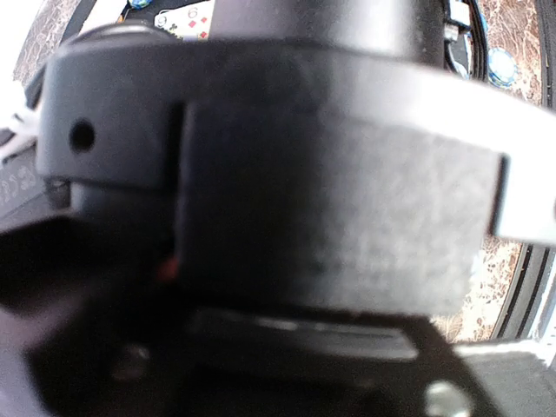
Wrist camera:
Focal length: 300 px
Prompt: The spot at (519, 281) is how far from the camera?
a) 125 millimetres
b) 230 millimetres
c) 421 millimetres
Response: b

Prompt: The spot at (501, 321) is how far from the camera?
a) 234 millimetres
b) 129 millimetres
Response: a

Prompt: The spot at (427, 25) is how far from the camera?
a) 12 millimetres
b) 24 millimetres
c) 6 millimetres
d) 45 millimetres
Response: d

